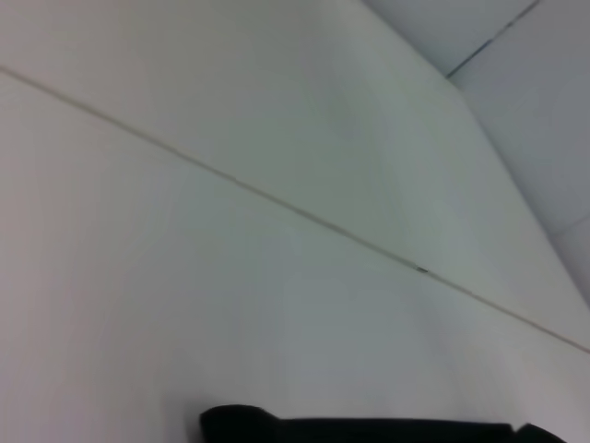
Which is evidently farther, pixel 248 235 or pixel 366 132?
pixel 366 132

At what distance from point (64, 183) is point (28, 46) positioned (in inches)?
3.11

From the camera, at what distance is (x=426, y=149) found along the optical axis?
651 mm

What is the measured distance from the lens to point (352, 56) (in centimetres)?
65.9

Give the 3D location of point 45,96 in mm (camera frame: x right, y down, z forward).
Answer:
(-108, -57, 253)

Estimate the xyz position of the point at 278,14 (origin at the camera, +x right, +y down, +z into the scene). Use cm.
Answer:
(-0.9, -20.6, 55.2)

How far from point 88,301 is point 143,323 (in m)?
0.023

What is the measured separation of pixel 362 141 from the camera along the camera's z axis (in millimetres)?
512

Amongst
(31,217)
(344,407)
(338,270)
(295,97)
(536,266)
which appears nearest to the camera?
(31,217)

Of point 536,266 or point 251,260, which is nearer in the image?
point 251,260

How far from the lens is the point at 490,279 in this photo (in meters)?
0.549

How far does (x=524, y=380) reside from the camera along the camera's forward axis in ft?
1.514

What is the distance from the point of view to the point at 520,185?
928 mm

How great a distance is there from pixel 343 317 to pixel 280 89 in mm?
206

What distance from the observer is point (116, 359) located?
0.658 ft

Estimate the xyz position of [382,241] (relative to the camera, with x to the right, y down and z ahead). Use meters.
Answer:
(0.070, 0.012, 0.418)

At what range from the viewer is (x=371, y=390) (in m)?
0.300

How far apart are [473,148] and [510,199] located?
0.093 meters

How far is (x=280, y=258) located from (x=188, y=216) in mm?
61

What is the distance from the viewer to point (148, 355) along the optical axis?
0.692ft

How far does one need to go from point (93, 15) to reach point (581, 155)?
2.586 feet

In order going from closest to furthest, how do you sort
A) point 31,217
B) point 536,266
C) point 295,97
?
point 31,217 < point 295,97 < point 536,266

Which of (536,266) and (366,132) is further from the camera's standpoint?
(536,266)
